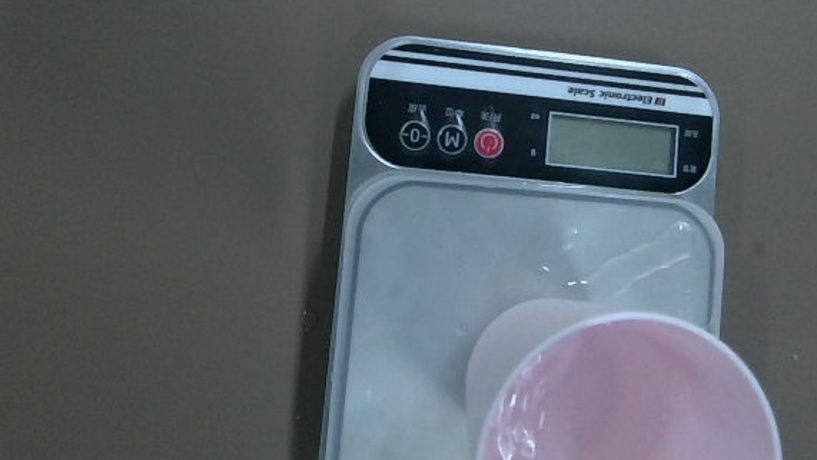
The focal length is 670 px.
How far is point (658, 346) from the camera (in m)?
0.218
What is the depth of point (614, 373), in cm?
22.7
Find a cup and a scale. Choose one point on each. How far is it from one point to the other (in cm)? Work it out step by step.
Cup: at (634, 399), depth ≈ 22.3 cm
Scale: at (520, 176), depth ≈ 26.1 cm
Gap in the image plane ≈ 8.1 cm
Depth gap = 26.1 − 22.3 = 3.8 cm
Distance = √(gap in the image plane² + depth gap²) = √(8.1² + 3.8²) = 8.9 cm
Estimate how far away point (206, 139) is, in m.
0.267
